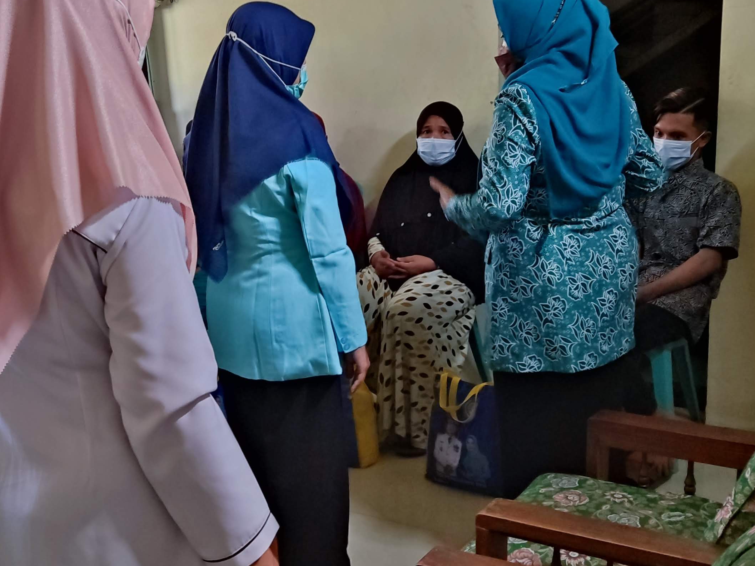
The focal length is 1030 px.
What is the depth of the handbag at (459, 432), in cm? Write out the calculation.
Endpoints: (452, 371), (452, 487)
Real span: about 37.6 cm
Span in pixels = 487 - 371 = 116 px
Depth = focal length * real span / span in pixels = 1030 * 37.6 / 116 = 333.9 cm
